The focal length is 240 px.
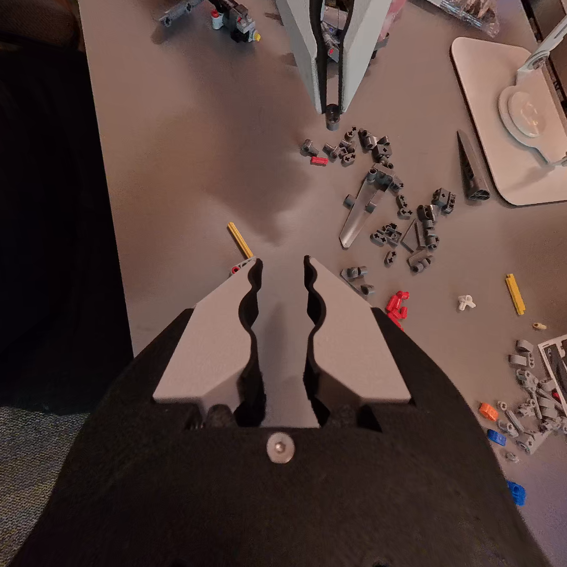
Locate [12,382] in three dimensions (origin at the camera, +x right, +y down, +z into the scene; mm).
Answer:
(-311, 114, 273)

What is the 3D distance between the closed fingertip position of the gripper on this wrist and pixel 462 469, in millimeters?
122

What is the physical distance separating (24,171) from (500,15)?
62.0cm

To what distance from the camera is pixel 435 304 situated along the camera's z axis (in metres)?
0.225

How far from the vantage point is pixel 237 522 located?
40 millimetres

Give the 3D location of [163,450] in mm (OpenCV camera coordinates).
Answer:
(-25, 34, 49)

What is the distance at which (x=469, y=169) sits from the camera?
25.8cm

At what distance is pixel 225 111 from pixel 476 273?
0.285 m

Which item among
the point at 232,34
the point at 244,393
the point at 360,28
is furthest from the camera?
the point at 232,34

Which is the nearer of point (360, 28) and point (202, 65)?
point (360, 28)

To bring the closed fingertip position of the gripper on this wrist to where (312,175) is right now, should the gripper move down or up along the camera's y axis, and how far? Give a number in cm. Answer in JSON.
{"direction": "up", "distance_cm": 8.2}

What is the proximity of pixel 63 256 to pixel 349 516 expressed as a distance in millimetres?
339

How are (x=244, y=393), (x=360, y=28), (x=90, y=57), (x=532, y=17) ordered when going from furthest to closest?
(x=532, y=17)
(x=90, y=57)
(x=360, y=28)
(x=244, y=393)

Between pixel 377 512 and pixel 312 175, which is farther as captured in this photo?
pixel 312 175

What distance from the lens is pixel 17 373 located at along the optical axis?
0.269 metres

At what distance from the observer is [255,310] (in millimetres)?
111

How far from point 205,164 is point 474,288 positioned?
279 millimetres

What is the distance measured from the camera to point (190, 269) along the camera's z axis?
172mm

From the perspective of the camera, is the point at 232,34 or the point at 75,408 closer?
the point at 232,34

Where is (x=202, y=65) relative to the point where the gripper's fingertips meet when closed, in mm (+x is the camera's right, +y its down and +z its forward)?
(-69, -170, 49)

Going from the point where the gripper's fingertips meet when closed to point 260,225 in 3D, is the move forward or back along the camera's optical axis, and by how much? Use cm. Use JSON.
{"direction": "forward", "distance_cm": 4.0}

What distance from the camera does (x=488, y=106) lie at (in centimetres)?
29.2

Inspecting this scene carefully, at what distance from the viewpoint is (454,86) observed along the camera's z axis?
287 mm

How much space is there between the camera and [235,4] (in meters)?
0.200

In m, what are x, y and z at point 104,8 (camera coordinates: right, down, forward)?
(-0.140, -0.215, 0.186)

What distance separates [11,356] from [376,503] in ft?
1.258

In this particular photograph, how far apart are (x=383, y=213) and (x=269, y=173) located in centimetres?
11.3
